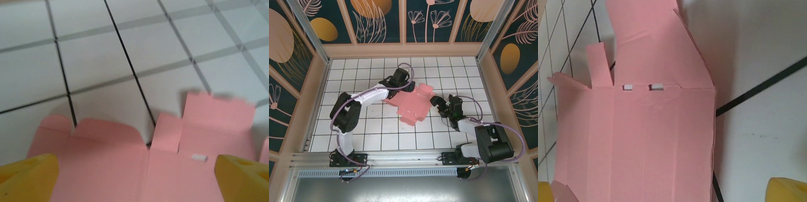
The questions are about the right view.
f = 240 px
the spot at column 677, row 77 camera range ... 17.1 cm.
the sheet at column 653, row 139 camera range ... 19.1 cm.
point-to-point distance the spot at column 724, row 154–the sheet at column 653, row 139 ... 6.8 cm.
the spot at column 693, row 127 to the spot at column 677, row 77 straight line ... 3.7 cm.
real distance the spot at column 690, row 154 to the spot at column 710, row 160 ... 1.7 cm.
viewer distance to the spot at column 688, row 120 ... 16.1 cm.
